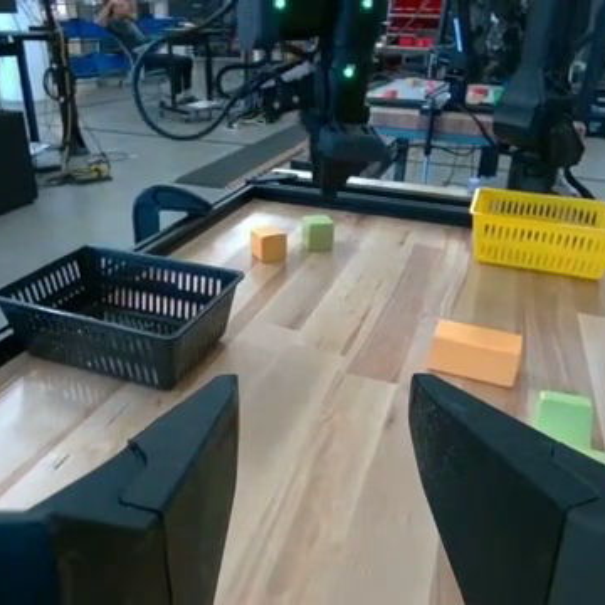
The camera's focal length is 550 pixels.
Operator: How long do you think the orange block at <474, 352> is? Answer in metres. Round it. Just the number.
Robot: 0.06
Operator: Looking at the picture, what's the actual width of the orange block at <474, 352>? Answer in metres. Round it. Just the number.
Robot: 0.04
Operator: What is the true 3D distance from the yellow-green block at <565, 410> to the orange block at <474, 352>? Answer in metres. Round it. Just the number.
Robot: 0.08
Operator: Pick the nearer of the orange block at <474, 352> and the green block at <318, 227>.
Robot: orange block
